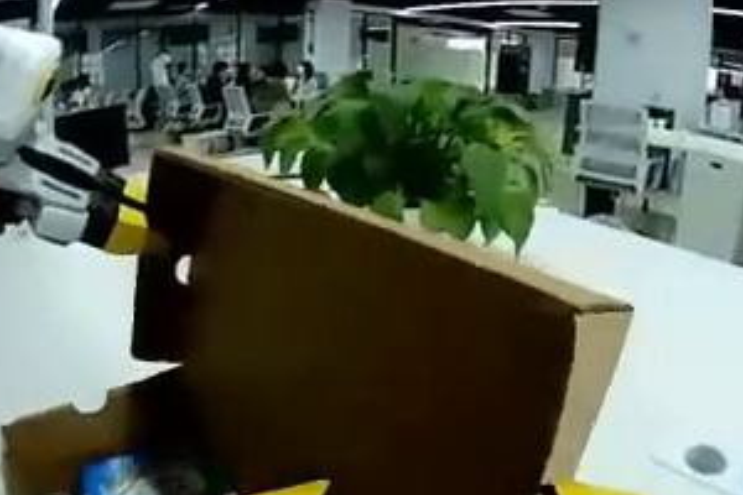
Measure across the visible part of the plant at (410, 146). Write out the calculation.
Actual size ≈ 34.8 cm
Edges: (296, 111), (545, 188)
Size in pixels = sqrt((545 - 296)^2 + (188 - 111)^2) = 261 px
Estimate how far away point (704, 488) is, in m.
0.36
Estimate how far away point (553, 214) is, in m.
1.13
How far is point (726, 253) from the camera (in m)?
2.77
